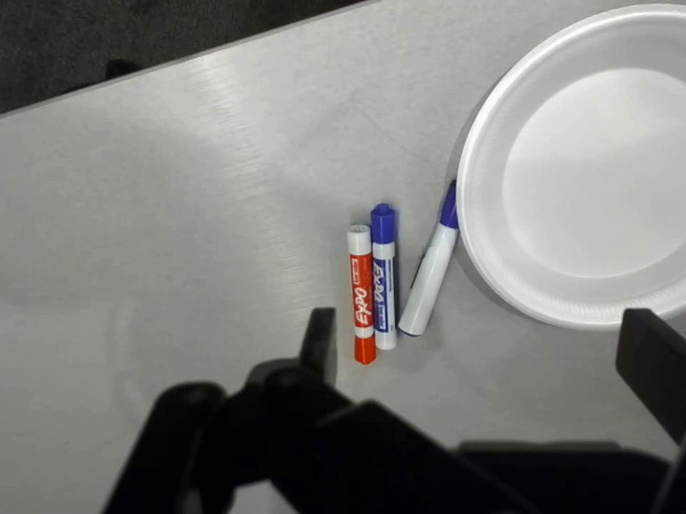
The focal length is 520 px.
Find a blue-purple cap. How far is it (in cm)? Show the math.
Position in the image: (382, 213)
Edge pixels: (383, 203), (383, 243)
Apparent size = 243 - 203 = 40 px
Real size ≈ 2.9 cm
Distance from the camera = focal length × real size / apparent size = 520 × 2.9 / 40 = 37.7 cm
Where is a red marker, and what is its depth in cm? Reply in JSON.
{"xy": [360, 233], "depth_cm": 38.7}
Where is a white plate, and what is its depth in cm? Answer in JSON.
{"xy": [630, 170], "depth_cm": 37.2}
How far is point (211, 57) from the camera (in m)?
0.36
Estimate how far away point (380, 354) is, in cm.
45.2
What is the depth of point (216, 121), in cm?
37.4
